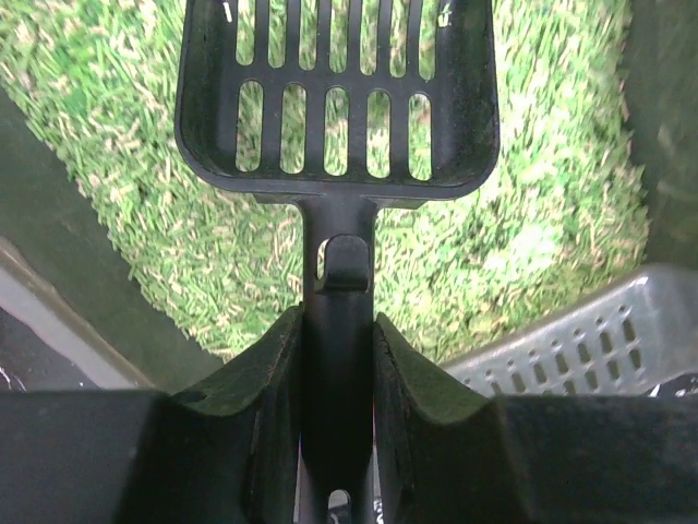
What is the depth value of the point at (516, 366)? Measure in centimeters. 18.4 cm
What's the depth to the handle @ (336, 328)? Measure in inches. 4.8 in
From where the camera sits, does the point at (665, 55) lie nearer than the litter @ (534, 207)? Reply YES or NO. YES
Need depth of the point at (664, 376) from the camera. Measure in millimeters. 188 mm
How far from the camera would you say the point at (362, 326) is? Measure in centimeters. 12.4 cm
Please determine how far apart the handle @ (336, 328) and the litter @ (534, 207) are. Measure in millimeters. 124 mm
